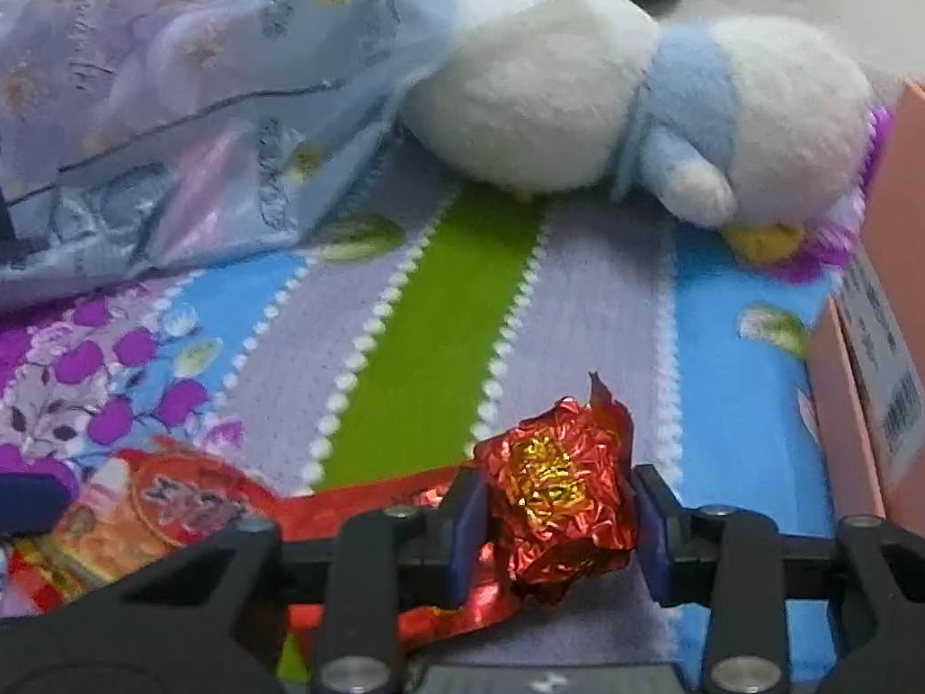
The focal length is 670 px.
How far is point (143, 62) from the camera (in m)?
0.234
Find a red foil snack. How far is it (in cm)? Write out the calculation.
Location: (559, 471)
Edges: (497, 529), (629, 459)
Size in the image = sqrt((629 - 497)^2 + (529 - 459)^2) = 149 px
Physical size ≈ 3.2 cm
Distance = focal length * physical size / size in the image = 670 * 3.2 / 149 = 14.4 cm
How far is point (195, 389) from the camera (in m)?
0.212
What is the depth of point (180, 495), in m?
0.174
